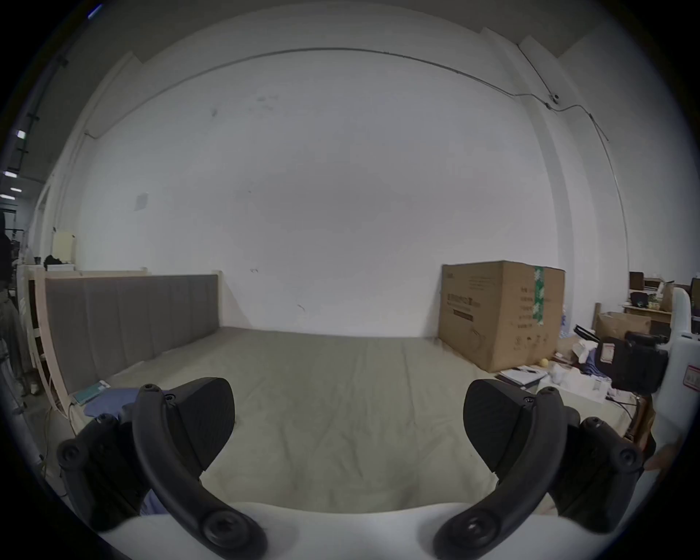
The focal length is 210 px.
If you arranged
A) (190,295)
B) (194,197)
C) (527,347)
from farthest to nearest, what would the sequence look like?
(194,197) > (190,295) > (527,347)

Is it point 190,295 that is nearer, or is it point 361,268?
point 190,295

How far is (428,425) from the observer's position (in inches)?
17.38

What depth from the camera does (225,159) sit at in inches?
47.79

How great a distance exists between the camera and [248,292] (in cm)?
126.7

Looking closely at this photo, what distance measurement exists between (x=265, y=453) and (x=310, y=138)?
1678 millimetres

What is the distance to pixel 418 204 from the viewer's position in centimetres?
130.3

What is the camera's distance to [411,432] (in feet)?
1.373

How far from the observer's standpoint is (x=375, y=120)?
1266mm

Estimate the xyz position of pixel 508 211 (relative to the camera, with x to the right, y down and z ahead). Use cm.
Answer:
(132.3, -58.0, 134.4)

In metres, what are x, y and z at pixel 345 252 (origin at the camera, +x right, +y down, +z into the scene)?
(-0.035, -0.179, 1.291)

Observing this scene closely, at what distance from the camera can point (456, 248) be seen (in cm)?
132.6

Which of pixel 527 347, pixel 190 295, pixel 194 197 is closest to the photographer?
pixel 527 347

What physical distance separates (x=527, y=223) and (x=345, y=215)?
1606 mm

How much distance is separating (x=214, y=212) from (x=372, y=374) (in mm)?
1448

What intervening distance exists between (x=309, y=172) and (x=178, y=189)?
112.3 centimetres

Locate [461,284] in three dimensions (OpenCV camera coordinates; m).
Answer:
(0.627, 0.023, 1.069)

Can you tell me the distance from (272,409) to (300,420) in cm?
9.2

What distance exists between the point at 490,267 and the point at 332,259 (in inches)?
35.14

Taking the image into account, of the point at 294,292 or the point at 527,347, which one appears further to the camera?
the point at 294,292

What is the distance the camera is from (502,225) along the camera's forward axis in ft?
4.407

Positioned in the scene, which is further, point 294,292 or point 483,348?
point 294,292

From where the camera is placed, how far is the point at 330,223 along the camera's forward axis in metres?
1.281
